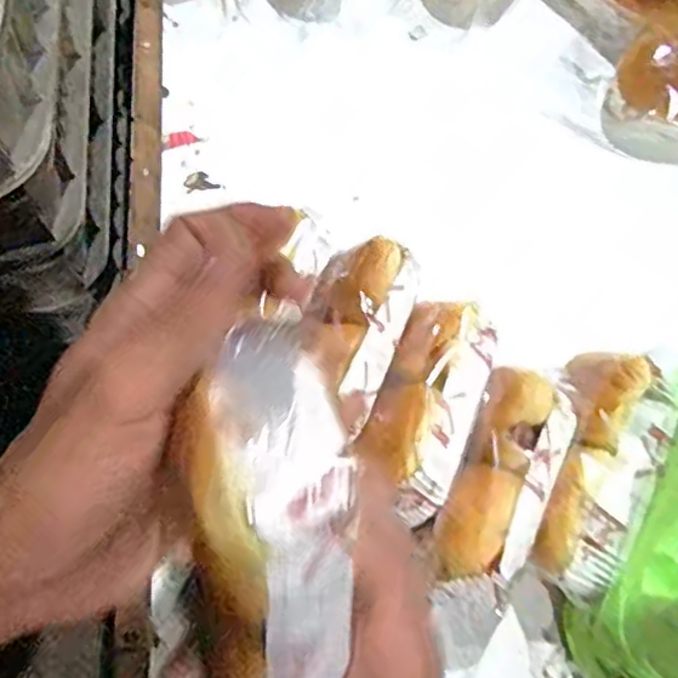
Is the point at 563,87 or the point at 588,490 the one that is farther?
the point at 563,87

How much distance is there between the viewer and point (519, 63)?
58.1 centimetres

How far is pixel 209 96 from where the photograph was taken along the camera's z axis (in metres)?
0.534

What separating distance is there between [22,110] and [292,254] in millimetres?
174

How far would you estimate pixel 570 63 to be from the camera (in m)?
0.581

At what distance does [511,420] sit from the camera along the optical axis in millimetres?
422

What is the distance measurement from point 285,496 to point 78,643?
11.19 inches

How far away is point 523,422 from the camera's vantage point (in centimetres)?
42.1

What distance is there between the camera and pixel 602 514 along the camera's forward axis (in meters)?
0.423

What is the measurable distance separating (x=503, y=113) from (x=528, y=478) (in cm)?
30.8

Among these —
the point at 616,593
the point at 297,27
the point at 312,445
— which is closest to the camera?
the point at 312,445

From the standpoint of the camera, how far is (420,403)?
0.413m

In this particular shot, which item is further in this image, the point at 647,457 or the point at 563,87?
the point at 563,87

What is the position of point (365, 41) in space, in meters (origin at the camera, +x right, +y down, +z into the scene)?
(0.022, -0.250, 0.575)

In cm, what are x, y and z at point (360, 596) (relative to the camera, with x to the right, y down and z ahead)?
(0.5, 8.0, 24.5)

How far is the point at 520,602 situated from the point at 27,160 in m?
0.373

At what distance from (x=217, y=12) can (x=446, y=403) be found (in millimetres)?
368

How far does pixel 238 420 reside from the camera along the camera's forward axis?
0.196 m

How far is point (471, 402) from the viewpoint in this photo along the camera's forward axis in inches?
16.85

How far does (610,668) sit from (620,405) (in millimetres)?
136

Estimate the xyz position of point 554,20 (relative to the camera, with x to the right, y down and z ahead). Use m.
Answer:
(0.180, -0.268, 0.588)

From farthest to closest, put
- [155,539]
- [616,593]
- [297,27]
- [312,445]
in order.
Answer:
[297,27] → [616,593] → [155,539] → [312,445]

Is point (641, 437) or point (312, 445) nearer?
point (312, 445)
